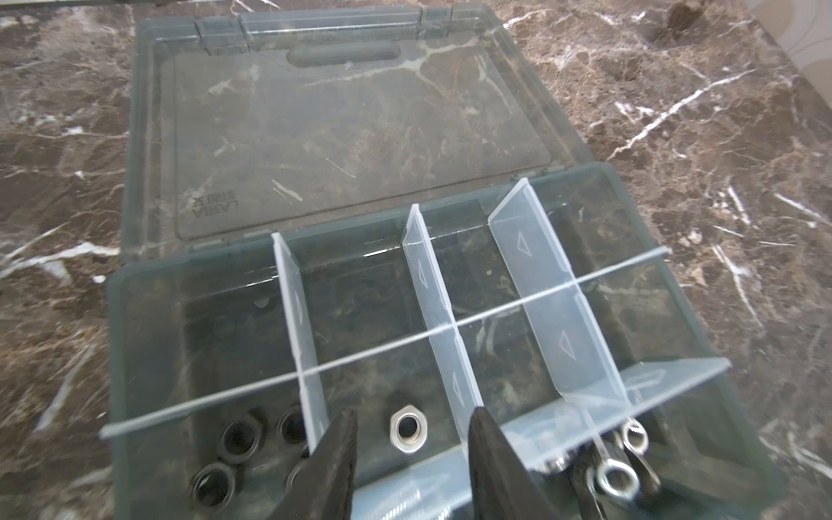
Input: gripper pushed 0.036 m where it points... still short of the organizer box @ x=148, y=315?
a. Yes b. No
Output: a.
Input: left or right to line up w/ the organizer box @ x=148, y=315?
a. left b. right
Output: a.
